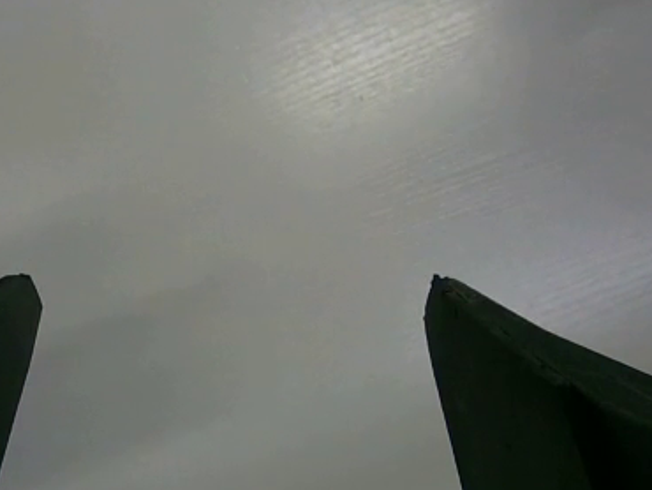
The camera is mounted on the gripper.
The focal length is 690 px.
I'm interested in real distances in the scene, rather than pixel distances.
1. How far does the spot at pixel x=279, y=85 sit from the spot at pixel x=328, y=6? Answer in a sentence.
The straight-line distance between the spot at pixel x=328, y=6 and the spot at pixel x=279, y=85 is 5.1 cm.
2. Could you estimate how far the spot at pixel x=83, y=217 is from the camera? Answer in a sentence.
From the lens, the spot at pixel x=83, y=217 is about 36.4 cm away.
3. What distance separates the spot at pixel x=469, y=13 from the camera? Answer in a sentence.
From the lens, the spot at pixel x=469, y=13 is about 38.4 cm away.
4. Depth reading at the spot at pixel x=279, y=85? Answer in a sentence.
From the lens, the spot at pixel x=279, y=85 is about 37.2 cm away.
5. please estimate depth for the spot at pixel x=328, y=178
Answer in a sentence.
Relative to the camera, the spot at pixel x=328, y=178 sits at a depth of 38.3 cm.
6. If you stretched a string from the spot at pixel x=252, y=321 straight to the spot at pixel x=194, y=147, how long would it be? Answer in a sentence.
A string stretched from the spot at pixel x=252, y=321 to the spot at pixel x=194, y=147 would measure 10.2 cm.
7. distance camera the spot at pixel x=328, y=6
Answer in a sentence.
From the lens, the spot at pixel x=328, y=6 is about 37.1 cm away.
